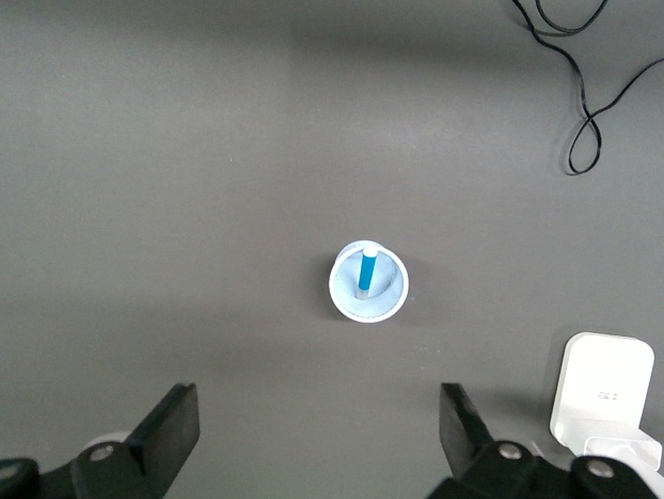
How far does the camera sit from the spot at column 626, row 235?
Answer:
Estimated at 0.552m.
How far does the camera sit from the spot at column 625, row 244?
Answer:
Estimated at 0.554m.
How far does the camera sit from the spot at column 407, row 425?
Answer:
Estimated at 0.593m.
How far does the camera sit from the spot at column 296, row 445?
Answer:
Estimated at 0.600m.
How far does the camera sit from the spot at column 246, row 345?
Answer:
Estimated at 0.582m.
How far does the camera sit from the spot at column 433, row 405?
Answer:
Estimated at 0.588m.
